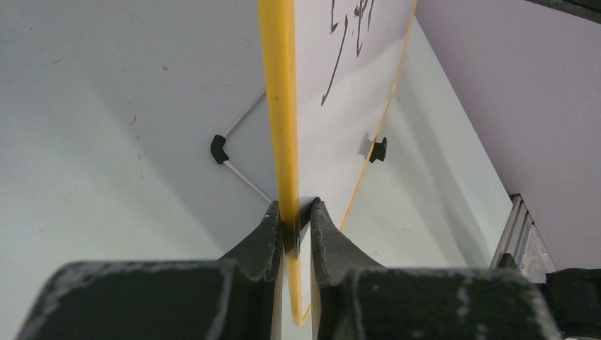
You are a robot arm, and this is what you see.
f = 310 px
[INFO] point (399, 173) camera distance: 0.436 m.
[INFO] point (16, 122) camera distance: 0.192 m.
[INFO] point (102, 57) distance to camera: 0.235 m.
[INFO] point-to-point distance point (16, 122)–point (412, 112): 0.492 m.
